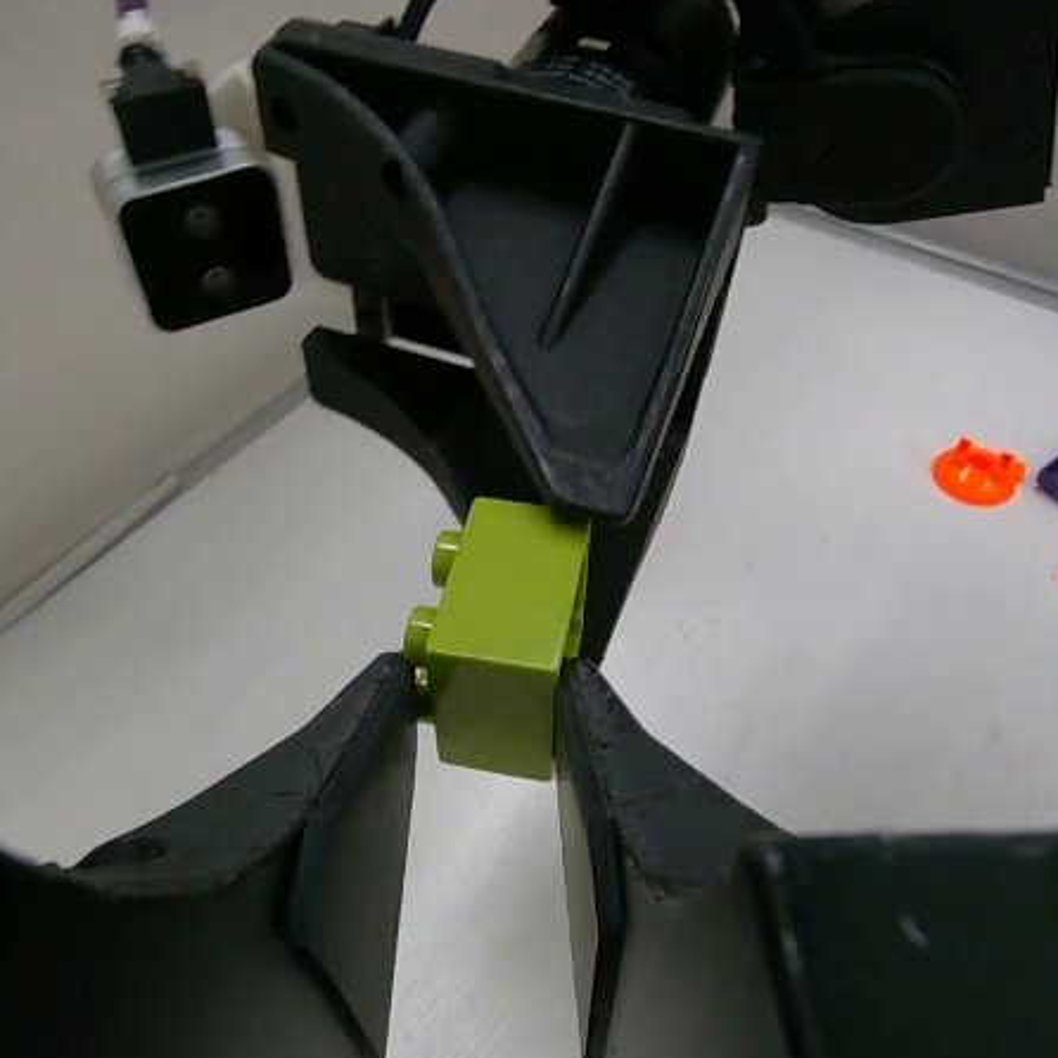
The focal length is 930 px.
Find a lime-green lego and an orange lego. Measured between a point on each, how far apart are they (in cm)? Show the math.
Lime-green lego: at (489, 651), depth ≈ 12.8 cm
Orange lego: at (983, 477), depth ≈ 53.2 cm
Offset in the image plane ≈ 27.9 cm
Depth offset = 53.2 - 12.8 = 40.4 cm
Total distance = sqrt(offset in the image plane^2 + depth offset^2) = sqrt(27.9^2 + 40.4^2) = 49.1 cm
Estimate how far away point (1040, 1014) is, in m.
0.030
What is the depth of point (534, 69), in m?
0.214
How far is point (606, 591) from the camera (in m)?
0.191
